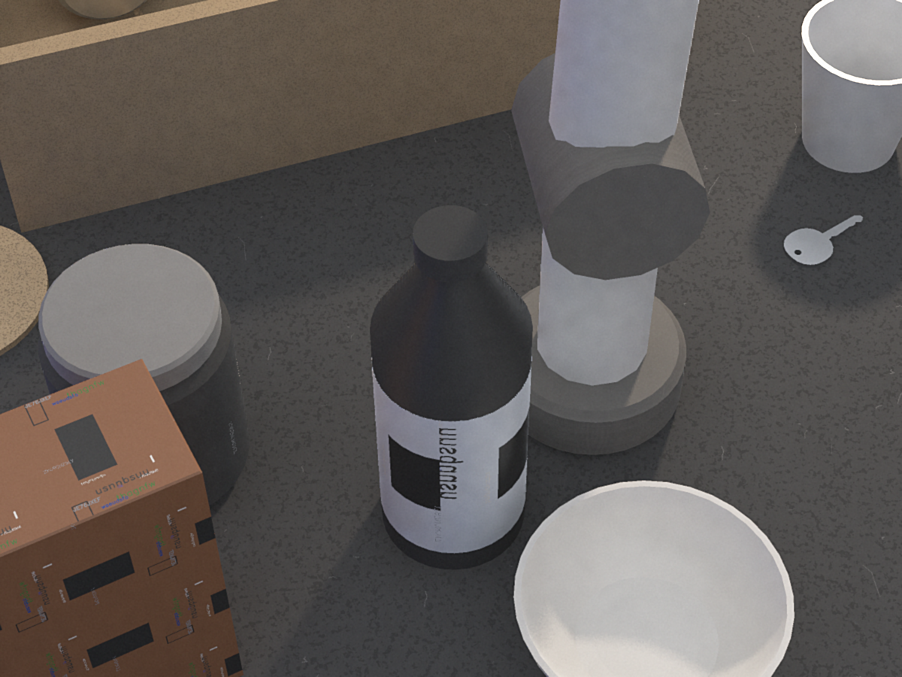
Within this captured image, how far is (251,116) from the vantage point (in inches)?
38.27

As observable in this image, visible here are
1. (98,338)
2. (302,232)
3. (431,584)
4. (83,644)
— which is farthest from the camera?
(302,232)

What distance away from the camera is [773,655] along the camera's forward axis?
2.520 feet

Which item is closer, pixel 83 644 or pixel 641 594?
pixel 83 644

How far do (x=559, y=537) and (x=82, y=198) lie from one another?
1.128 ft

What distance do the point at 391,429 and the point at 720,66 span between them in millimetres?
397

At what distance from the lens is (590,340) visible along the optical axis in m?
0.839

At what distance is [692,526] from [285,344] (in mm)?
240

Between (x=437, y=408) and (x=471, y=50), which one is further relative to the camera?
(x=471, y=50)

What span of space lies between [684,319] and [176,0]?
389 mm

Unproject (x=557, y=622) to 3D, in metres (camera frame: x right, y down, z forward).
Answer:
(0.049, 0.130, 0.809)

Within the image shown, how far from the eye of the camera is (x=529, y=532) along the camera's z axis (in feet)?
2.801

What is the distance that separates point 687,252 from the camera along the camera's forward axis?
96.6 cm

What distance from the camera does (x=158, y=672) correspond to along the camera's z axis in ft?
2.522

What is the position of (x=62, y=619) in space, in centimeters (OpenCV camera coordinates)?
(-15.5, 11.2, 70.5)

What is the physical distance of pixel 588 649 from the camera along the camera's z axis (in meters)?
0.809

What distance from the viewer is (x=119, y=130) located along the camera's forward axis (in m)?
0.948

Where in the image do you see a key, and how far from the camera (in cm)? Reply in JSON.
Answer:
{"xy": [815, 244], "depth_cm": 96.5}

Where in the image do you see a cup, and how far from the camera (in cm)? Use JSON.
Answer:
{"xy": [846, 104], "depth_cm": 95.5}
